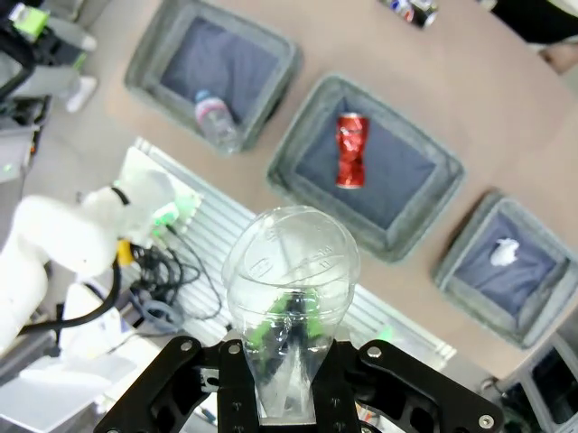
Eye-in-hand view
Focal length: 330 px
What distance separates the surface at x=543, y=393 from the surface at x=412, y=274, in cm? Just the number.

143.9

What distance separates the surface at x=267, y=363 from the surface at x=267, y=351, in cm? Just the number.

0.4

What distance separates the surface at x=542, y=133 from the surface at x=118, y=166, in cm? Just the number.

191.7

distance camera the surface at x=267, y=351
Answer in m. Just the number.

0.097

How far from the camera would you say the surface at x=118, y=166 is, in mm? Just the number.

1713

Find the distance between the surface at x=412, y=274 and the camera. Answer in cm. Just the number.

61.9

